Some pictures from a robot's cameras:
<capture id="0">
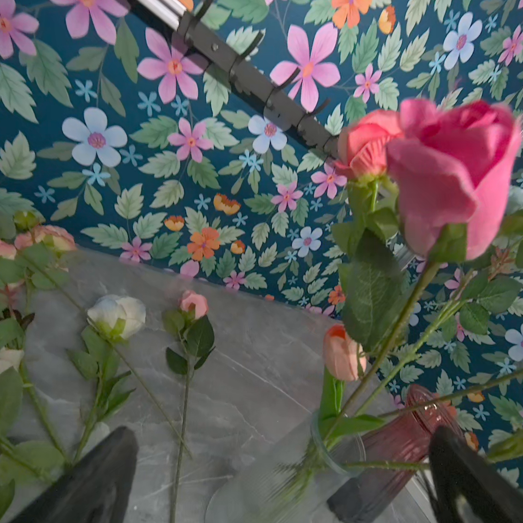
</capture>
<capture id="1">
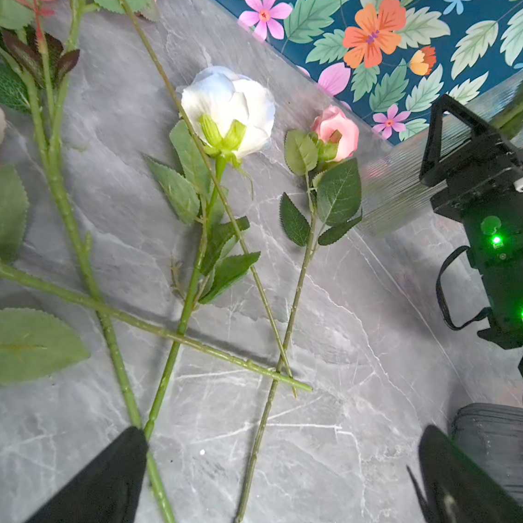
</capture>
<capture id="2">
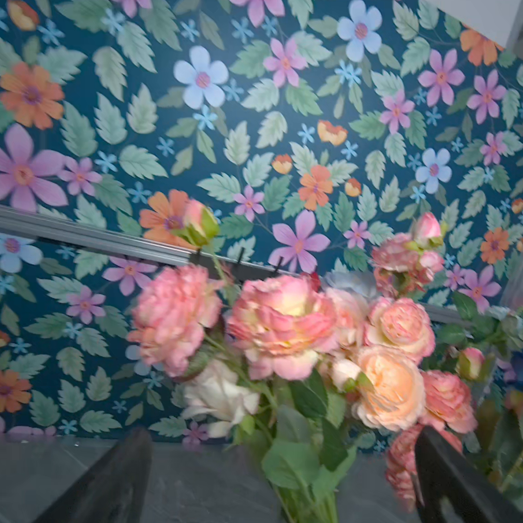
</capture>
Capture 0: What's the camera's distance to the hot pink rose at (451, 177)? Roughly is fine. Approximately 11 centimetres
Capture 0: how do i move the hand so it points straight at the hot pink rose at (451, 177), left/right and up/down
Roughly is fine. 6 centimetres right and 7 centimetres up
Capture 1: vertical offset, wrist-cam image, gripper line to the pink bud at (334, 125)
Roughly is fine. 6 centimetres up
